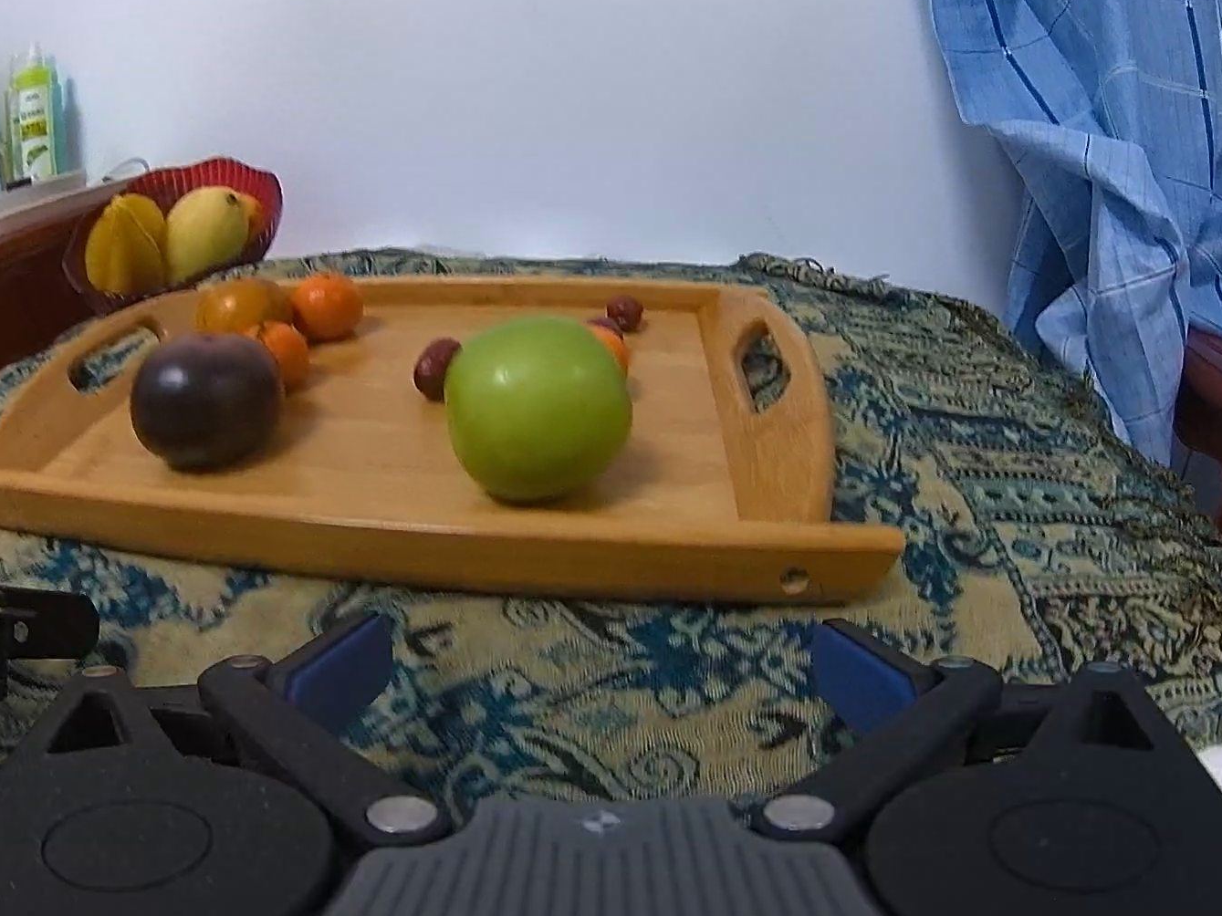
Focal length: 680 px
[request] Splitting the image down the middle and listing items per half, on which half's list, left or right, does the red bowl at (218,171) not appear?
[A] left [B] right
[reply] [B]
[request] Which way should the red bowl at (218,171) slide to reach the farther side edge of the photo, left or right?
[A] left [B] right
[reply] [B]
[request] Suppose a person claims the tangerine at (325,303) is farther from the lens than the green fruit at (537,402). Is that person right or wrong?
[A] wrong [B] right
[reply] [B]
